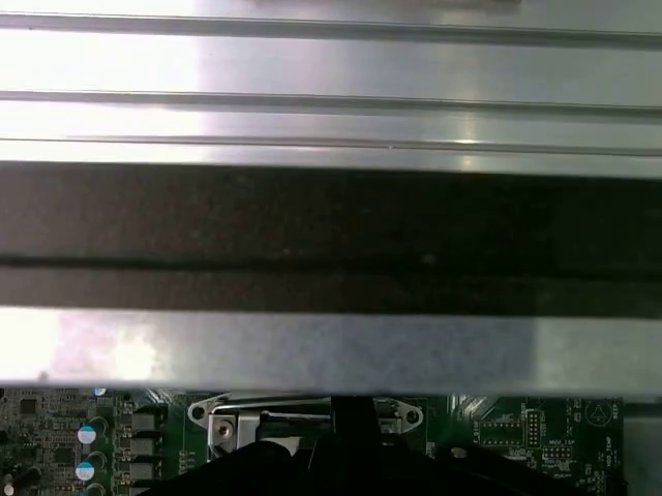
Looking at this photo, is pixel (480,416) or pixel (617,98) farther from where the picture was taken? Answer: The farther one is pixel (617,98).
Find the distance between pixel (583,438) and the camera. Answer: About 18.2 centimetres from the camera.
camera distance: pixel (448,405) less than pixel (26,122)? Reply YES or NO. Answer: YES.
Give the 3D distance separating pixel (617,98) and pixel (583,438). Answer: ~17.2 centimetres
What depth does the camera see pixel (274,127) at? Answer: The depth is 21.2 centimetres.
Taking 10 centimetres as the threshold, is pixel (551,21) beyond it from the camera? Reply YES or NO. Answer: YES.
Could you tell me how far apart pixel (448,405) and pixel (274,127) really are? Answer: That's roughly 15.8 centimetres.
